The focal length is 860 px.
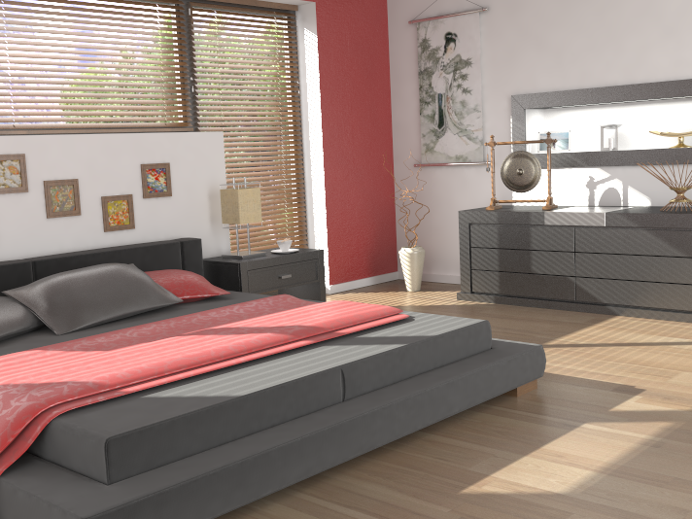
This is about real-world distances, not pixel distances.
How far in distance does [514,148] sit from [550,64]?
2.02ft

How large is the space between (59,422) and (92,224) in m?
2.49

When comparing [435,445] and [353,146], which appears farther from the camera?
[353,146]

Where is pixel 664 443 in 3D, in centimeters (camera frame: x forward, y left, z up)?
(294, -108, -63)

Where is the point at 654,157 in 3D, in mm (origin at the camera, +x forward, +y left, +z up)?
(5405, -1927, 635)

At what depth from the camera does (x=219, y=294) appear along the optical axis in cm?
442

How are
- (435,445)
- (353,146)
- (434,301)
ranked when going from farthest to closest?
1. (353,146)
2. (434,301)
3. (435,445)

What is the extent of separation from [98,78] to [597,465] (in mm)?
3664

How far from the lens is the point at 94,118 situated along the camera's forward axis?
508 cm

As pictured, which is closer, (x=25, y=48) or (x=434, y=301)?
(x=25, y=48)

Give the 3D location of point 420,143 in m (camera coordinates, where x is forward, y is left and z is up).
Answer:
(6.64, -0.57, 0.89)

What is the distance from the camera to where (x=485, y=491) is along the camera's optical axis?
8.53ft

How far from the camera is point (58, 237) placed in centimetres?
464

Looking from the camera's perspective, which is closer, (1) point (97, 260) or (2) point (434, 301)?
(1) point (97, 260)

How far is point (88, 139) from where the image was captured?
4.74 meters

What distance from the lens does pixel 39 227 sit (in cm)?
455

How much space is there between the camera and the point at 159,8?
17.8ft

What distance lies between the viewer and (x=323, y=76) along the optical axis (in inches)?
245

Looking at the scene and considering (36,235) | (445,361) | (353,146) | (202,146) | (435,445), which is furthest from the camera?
(353,146)

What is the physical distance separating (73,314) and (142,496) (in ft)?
5.84

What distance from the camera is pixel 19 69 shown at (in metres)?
4.71

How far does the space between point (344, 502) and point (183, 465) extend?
19.7 inches

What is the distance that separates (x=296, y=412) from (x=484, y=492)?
64 centimetres
